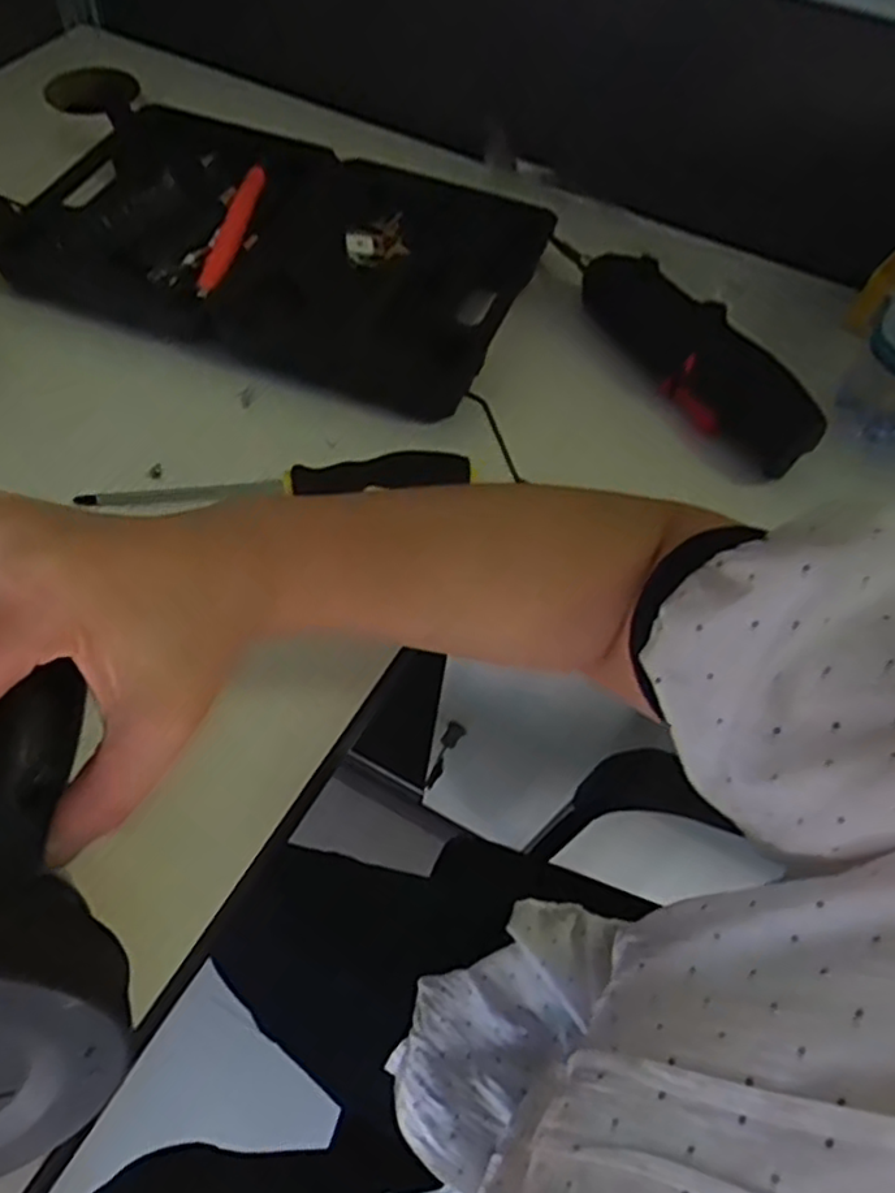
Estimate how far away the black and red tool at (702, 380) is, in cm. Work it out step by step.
Edge pixels: (594, 257), (800, 459)
Actual size across the line of sight ≈ 17.9 cm
Size in pixels = √((800 − 594)² + (459 − 257)²) = 289 px
Focal length ≈ 790 px
Distance = focal length × actual size / size in pixels = 790 × 17.9 / 289 = 48.9 cm
